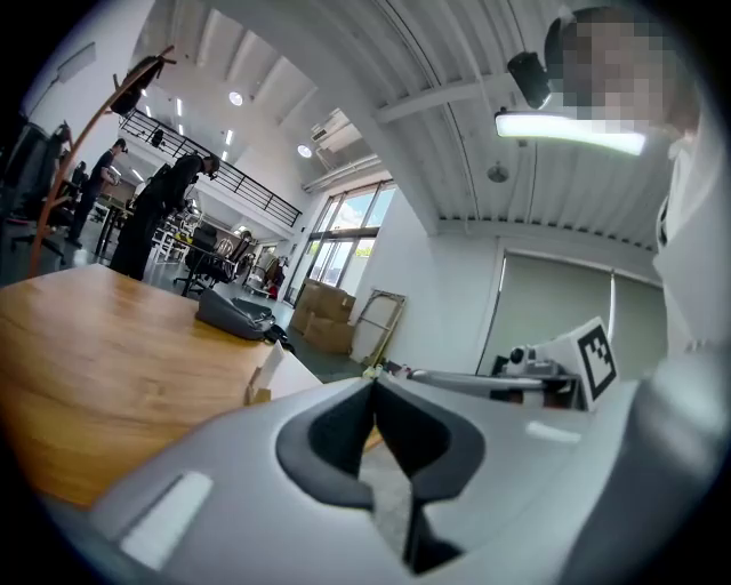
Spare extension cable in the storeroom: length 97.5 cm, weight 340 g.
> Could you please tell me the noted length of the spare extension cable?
The noted length of the spare extension cable is 97.5 cm.
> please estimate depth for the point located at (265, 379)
Roughly 0.32 meters
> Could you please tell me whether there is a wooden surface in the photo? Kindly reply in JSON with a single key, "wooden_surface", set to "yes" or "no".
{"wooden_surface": "yes"}
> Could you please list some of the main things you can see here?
I can see a wooden table, a dark bag, cardboard boxes, a coat rack, office chairs, windows, ceiling lights, a black-and-white marker, several people and a gripper.
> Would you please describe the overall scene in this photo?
This is a wide-angle view of a bright indoor workspace with a high ceiling, white walls and an upper level with a dark railing. A pale gripper with dark jaws fills the foreground beside a wooden table, and two people in dark clothes stand in the background on the left. Another person, whose face is blurred out, is partly visible at the upper right.
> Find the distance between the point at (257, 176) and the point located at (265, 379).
Roughly 6.73 meters
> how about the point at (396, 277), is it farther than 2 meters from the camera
Yes
